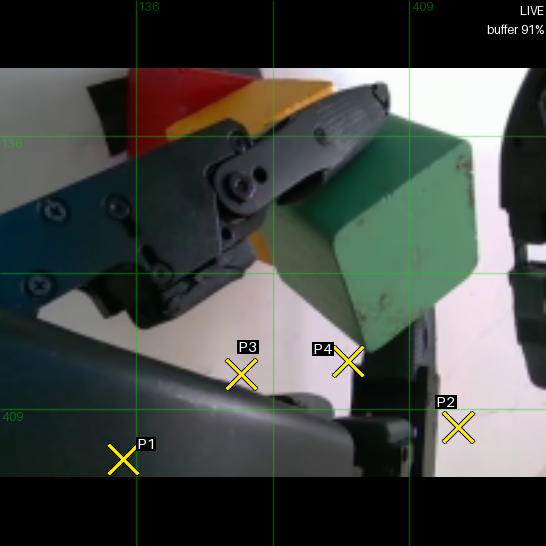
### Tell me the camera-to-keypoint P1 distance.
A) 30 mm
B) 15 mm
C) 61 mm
C) 61 mm

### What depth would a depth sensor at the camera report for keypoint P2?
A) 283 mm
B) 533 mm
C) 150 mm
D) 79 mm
B) 533 mm

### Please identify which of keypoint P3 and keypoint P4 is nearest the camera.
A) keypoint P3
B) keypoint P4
A) keypoint P3

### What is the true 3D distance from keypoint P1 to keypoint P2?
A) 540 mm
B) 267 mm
A) 540 mm

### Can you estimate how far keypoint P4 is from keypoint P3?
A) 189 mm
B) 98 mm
B) 98 mm

